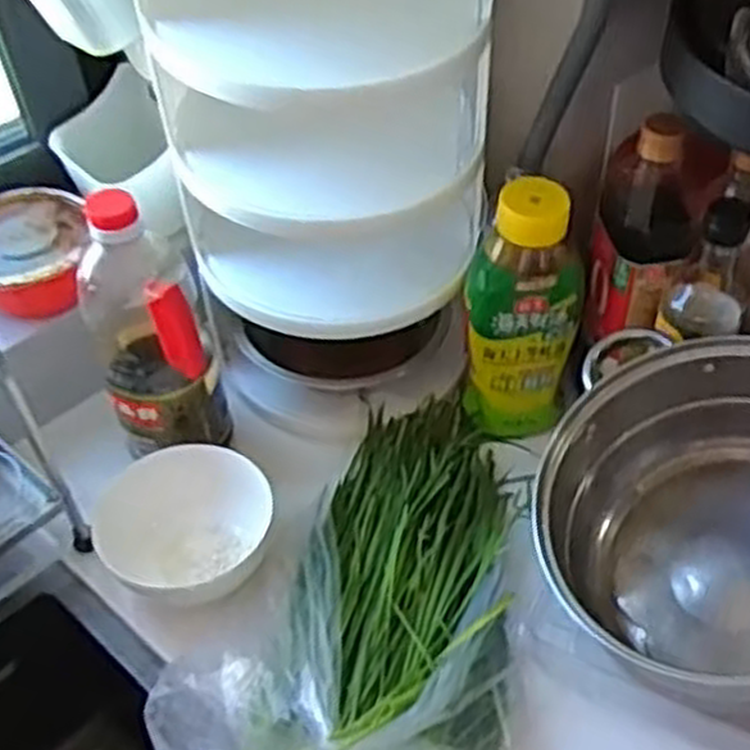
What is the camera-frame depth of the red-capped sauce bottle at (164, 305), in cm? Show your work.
Edges: (102, 187), (188, 444)
Physical size across the view ≈ 20.5 cm
Size in pixels = √((188 − 102)² + (444 − 187)²) = 271 px
Focal length ≈ 940 px
Depth = focal length × physical size ÷ size in pixels = 940 × 20.5 ÷ 271 = 71.1 cm
